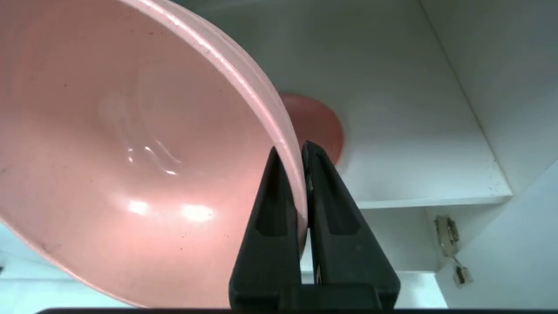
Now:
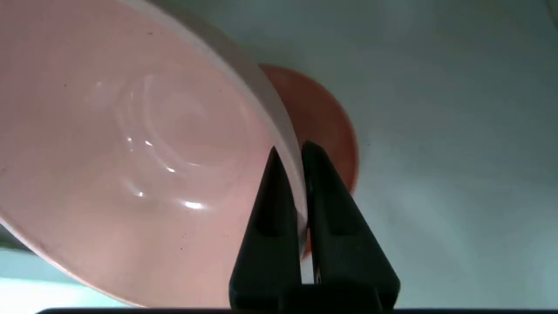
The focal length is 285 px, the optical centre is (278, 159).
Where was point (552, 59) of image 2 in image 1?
[442, 72]
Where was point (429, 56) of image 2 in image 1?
[378, 78]
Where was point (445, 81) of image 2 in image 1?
[389, 90]
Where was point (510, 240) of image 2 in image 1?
[427, 159]
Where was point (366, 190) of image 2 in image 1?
[354, 148]
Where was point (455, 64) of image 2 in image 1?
[393, 81]
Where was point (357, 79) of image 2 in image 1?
[341, 95]
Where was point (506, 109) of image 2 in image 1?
[421, 99]
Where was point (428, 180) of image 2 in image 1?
[385, 139]
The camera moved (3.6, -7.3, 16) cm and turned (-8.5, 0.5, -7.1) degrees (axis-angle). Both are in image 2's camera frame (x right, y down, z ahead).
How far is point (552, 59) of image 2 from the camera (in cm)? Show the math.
Same point in image 1: (442, 72)
Lens distortion: small
Corrected for the turn = (442, 72) rotated by (8.5, -0.5, 7.1) degrees = (460, 46)
Parallax in x = 460 − 552 = -92 px
Pixels from centre = 460 − 278 = 182 px
Depth = (focal length × move right − pixels from centre × move ahead) ÷ parallax = (285 × 3.6 − 182 × 16) ÷ (-92) = (1026 − 2912) ÷ (-92) = -1886 ÷ (-92) = 20.5 cm
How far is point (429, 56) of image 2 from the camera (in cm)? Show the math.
Same point in image 1: (378, 78)
Lens distortion: small
Corrected for the turn = (378, 78) rotated by (8.5, -0.5, 7.1) degrees = (393, 44)
Parallax in x = 393 − 429 = -36 px
Pixels from centre = 393 − 278 = 115 px
Depth = (focal length × move right − pixels from centre × move ahead) ÷ parallax = (285 × 3.6 − 115 × 16) ÷ (-36) = (1026 − 1840) ÷ (-36) = -814 ÷ (-36) = 22.6 cm
